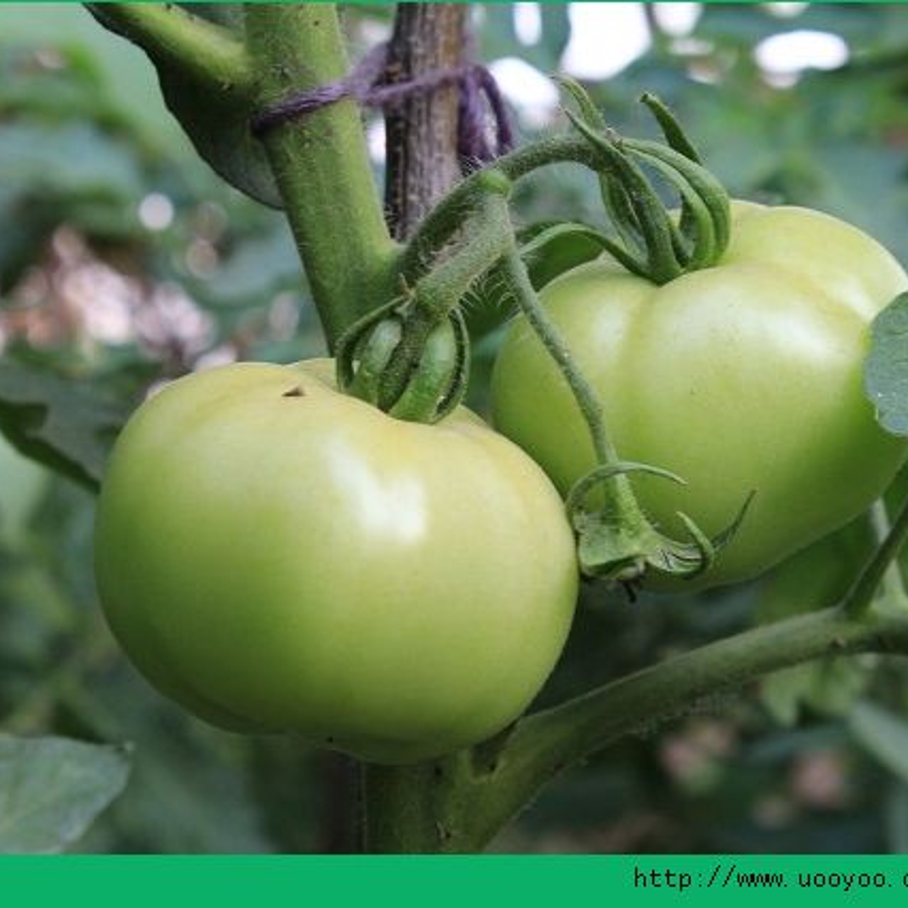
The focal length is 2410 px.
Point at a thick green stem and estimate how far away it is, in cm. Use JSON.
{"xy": [672, 693], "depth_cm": 40.5}
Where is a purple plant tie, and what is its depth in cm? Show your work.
Pixel: (393, 94)
Endpoints: (254, 116), (510, 114)
Apparent span = √((510 − 254)² + (116 − 114)²) = 256 px
Actual span ≈ 4.6 cm
Distance from the camera = focal length × actual span / apparent span = 2410 × 4.6 / 256 = 43.3 cm
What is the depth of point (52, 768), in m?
0.357
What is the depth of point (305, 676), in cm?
34.9
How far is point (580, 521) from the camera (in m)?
0.368
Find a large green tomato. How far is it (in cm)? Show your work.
Pixel: (331, 565)
Endpoints: (105, 493), (565, 634)
Apparent span = √((565 − 105)² + (634 − 493)²) = 481 px
Actual span ≈ 7.0 cm
Distance from the camera = focal length × actual span / apparent span = 2410 × 7.0 / 481 = 35.1 cm
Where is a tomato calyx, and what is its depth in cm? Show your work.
Pixel: (640, 201)
Endpoints: (572, 79), (702, 267)
Apparent span = √((702 − 572)² + (267 − 79)²) = 229 px
Actual span ≈ 3.6 cm
Distance from the camera = focal length × actual span / apparent span = 2410 × 3.6 / 229 = 37.9 cm
